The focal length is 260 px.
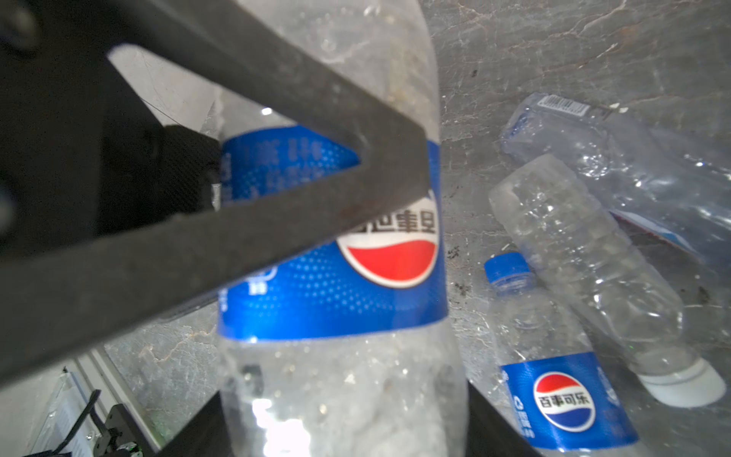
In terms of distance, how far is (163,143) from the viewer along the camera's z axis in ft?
0.310

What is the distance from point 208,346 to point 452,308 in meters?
0.322

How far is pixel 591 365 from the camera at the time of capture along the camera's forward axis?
0.490 ft

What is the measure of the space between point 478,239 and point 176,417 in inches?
16.96

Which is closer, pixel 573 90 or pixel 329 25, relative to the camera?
pixel 329 25

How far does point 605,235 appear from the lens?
157 millimetres

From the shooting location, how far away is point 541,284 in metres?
0.181

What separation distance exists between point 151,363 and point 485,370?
466 millimetres

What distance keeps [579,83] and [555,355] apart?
23.4 cm

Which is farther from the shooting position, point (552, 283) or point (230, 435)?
point (552, 283)

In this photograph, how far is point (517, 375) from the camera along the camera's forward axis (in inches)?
6.39

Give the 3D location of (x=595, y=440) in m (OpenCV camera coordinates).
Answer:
(0.128, 0.103, 0.133)

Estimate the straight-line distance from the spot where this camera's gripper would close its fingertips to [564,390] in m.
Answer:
0.138

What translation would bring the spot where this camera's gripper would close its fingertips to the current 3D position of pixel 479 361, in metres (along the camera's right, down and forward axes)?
(0.110, 0.054, 0.119)

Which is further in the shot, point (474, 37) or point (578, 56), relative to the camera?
point (474, 37)

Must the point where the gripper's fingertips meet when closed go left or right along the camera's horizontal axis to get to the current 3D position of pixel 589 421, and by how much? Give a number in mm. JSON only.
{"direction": "right", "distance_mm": 130}

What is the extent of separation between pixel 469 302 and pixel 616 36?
0.267m

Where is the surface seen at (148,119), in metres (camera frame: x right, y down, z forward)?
(-0.070, -0.036, 0.089)

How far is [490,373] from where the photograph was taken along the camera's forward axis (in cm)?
20.8

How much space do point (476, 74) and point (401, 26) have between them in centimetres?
28.1

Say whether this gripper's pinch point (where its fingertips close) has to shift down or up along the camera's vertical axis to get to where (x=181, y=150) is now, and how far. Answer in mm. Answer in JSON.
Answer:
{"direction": "up", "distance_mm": 78}

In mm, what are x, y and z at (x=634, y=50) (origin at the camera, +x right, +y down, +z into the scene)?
(252, -148, 227)

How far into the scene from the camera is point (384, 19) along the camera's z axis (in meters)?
0.065

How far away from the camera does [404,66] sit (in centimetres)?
6.6

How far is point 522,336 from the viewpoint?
170 millimetres

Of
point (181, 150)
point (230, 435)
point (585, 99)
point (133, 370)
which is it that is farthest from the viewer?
point (133, 370)

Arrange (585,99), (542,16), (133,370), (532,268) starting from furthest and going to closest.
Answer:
(133,370)
(542,16)
(585,99)
(532,268)
